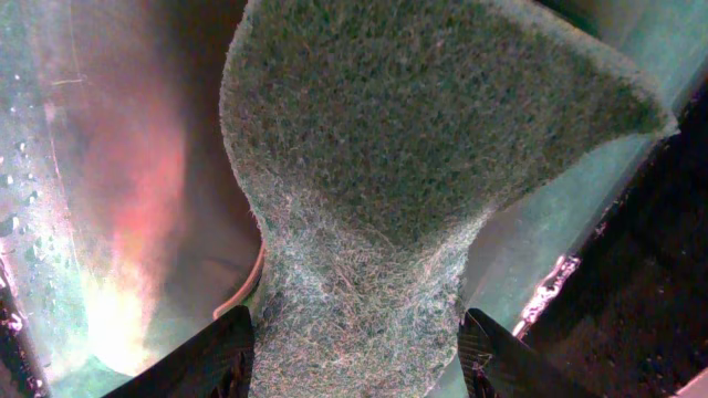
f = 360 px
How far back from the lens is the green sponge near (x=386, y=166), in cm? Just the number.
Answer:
7
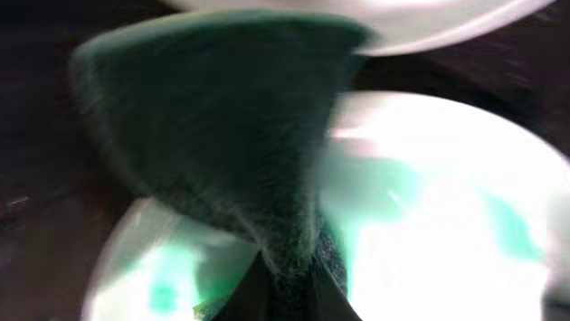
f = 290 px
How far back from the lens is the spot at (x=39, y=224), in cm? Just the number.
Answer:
11
